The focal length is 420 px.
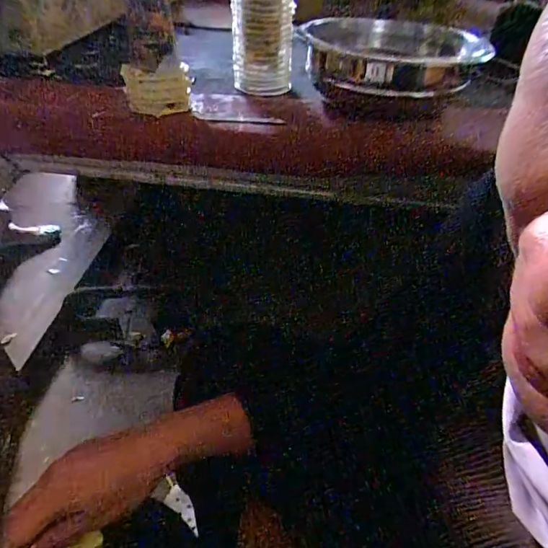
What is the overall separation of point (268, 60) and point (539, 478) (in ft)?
1.692

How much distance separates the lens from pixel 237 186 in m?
0.530

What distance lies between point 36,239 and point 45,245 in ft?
0.106

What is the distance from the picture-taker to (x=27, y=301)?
1167 millimetres

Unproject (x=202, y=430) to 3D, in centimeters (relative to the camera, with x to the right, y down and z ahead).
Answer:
(-13.9, 30.5, 81.4)

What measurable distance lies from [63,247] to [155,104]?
3.425 feet

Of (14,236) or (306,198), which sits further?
(14,236)

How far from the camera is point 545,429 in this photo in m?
0.186

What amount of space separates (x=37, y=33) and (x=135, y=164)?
336 mm

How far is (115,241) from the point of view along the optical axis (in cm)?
102.5

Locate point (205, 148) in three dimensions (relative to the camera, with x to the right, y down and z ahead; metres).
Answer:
(-0.080, -0.147, 0.487)

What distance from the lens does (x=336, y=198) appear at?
53.8cm

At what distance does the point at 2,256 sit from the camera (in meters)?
1.265

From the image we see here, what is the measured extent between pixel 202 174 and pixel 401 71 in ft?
0.838

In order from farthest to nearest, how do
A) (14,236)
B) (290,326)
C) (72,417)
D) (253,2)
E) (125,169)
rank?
(14,236)
(72,417)
(290,326)
(125,169)
(253,2)

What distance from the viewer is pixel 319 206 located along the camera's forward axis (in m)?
0.544

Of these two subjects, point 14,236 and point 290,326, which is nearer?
point 290,326

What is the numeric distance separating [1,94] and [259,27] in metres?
0.352

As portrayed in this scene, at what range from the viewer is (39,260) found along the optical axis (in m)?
1.299

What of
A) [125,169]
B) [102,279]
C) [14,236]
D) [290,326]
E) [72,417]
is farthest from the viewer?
[14,236]

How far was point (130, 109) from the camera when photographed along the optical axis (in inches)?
18.62

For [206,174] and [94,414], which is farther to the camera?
[94,414]

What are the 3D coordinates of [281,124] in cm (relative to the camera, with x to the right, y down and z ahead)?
(0.9, -17.0, 47.4)
